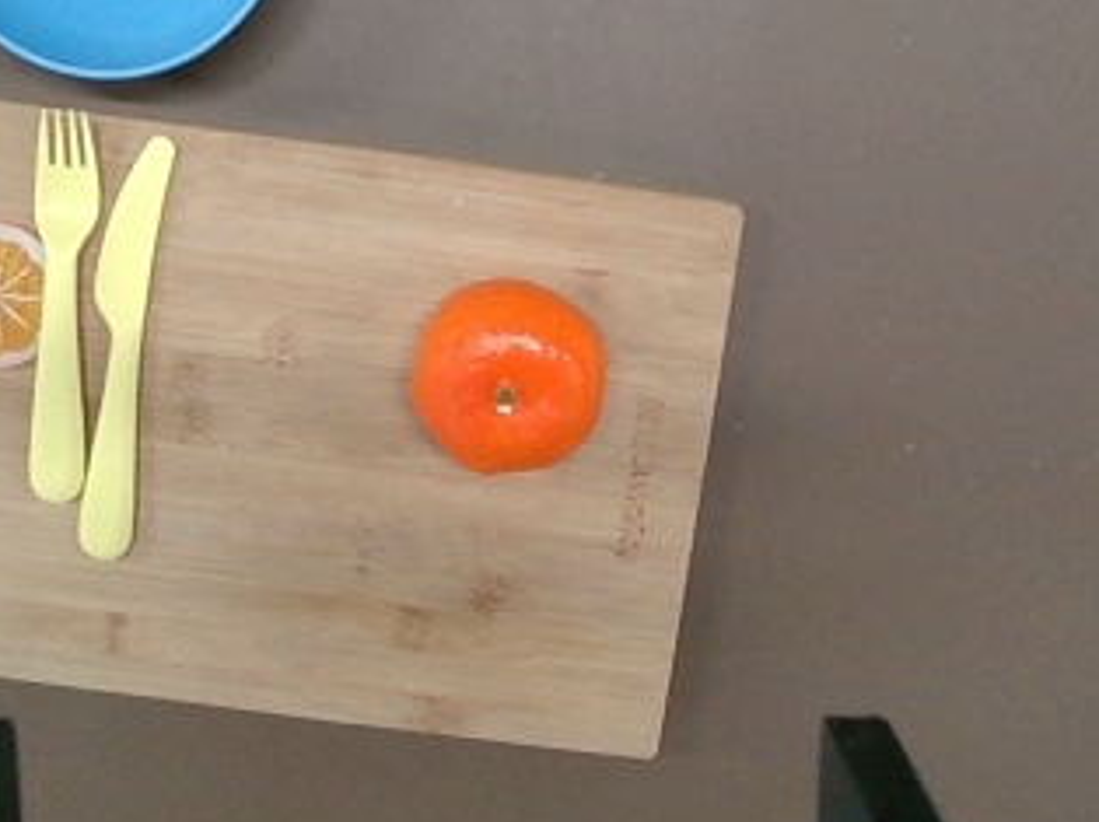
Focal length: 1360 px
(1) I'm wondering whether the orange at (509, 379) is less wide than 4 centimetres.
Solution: No
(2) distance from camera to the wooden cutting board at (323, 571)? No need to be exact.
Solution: Somewhere near 56 centimetres.
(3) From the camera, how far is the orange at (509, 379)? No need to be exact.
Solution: Depth: 50 centimetres.
